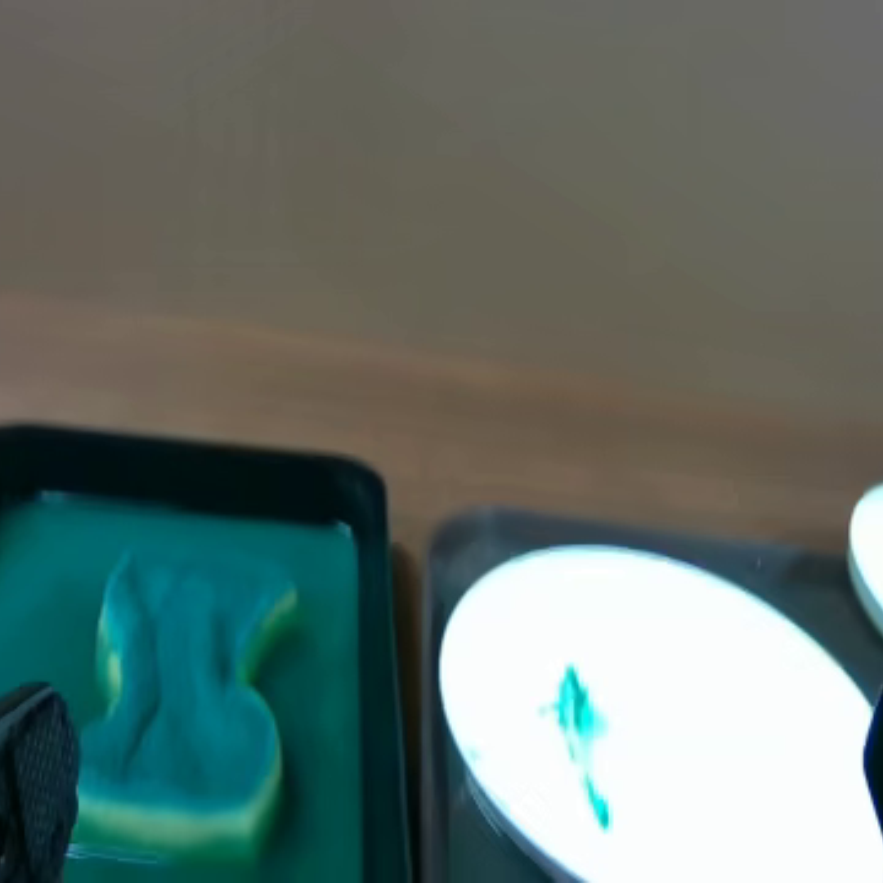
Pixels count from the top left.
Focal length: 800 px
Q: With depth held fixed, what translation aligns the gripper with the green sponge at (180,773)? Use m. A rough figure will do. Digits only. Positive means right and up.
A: -0.09, -0.13
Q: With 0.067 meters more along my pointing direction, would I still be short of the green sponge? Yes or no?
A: yes
